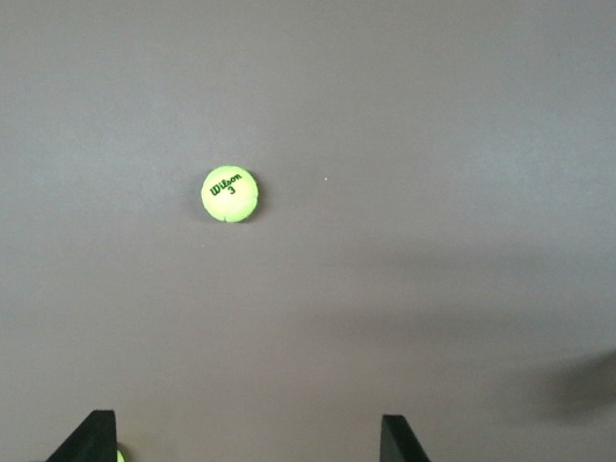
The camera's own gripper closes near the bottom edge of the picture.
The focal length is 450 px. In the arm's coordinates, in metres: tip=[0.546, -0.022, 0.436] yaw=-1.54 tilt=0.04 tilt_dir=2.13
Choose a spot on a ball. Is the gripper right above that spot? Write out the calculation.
Ball: pixel (229, 189)
Spot straight below the gripper: (281, 280)
Error right in the picture ~ -0.057 m
Error up in the picture ~ 0.117 m
Picture right, in the arm's axes = (cos(yaw), sin(yaw)) = (cos(-1.54), sin(-1.54)) = (0.031, -1.000)
Picture up, in the arm's axes = (-sin(yaw), cos(yaw)) = (1.000, 0.031)
Move = error right * picture right + error up * picture up = -0.057 * (0.031, -1.000) + 0.117 * (1.000, 0.031) = (0.115, 0.061) m
Target = tip + move = (0.546, -0.022) + (0.115, 0.061) = (0.661, 0.039) m
Length of the move = sqrt(0.115**2 + 0.061**2) = 0.130 m
Lined up (within 0.02 m)? 0.130 >= 0.02, so no
